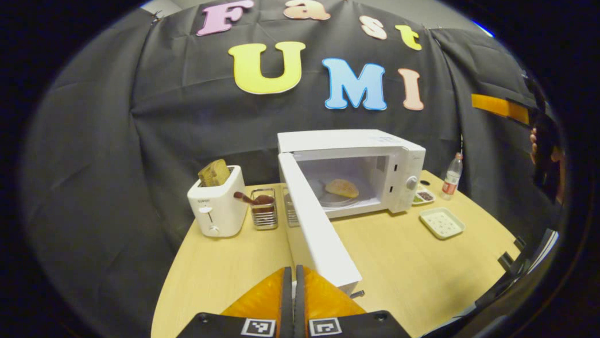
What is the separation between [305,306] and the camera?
7.4cm

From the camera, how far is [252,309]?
0.070 meters

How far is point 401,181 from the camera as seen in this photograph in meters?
0.516

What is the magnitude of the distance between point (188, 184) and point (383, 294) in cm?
92.9

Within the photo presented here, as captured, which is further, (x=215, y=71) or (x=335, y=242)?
(x=215, y=71)

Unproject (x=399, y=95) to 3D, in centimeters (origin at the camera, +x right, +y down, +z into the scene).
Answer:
(56.0, -48.4, 85.7)

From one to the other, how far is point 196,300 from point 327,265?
378 mm

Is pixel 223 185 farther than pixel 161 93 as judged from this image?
No

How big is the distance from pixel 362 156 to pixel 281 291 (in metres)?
0.440

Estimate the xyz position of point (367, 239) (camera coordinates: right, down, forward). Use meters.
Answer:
(0.198, 0.229, 0.471)

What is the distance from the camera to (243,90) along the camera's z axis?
69.5 centimetres

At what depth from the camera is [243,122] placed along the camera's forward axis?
74.4 cm

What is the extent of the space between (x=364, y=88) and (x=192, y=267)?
3.555 ft

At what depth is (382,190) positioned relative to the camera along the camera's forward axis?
0.557 m

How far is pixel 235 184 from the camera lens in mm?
535

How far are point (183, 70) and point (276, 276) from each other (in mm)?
932

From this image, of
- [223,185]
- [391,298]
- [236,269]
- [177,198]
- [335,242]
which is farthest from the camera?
[177,198]

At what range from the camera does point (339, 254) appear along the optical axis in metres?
0.143

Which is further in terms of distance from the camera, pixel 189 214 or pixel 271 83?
pixel 189 214

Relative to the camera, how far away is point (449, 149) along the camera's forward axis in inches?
38.56

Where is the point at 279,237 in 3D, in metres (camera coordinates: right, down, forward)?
(-0.059, 0.228, 0.505)

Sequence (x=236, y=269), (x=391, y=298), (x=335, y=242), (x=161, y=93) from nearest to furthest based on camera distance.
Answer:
(x=335, y=242) < (x=391, y=298) < (x=236, y=269) < (x=161, y=93)

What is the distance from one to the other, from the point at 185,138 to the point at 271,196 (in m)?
0.528
